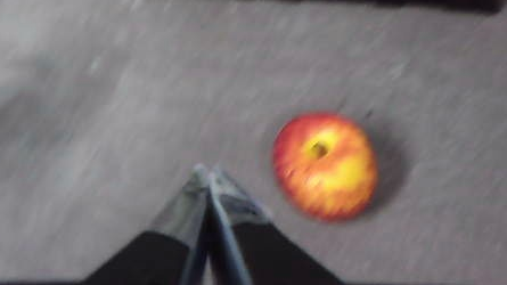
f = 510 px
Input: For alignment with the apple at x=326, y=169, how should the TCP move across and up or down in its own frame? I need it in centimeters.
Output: right: 7.7 cm, down: 10.0 cm
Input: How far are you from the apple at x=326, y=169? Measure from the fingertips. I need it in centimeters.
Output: 21.7 cm
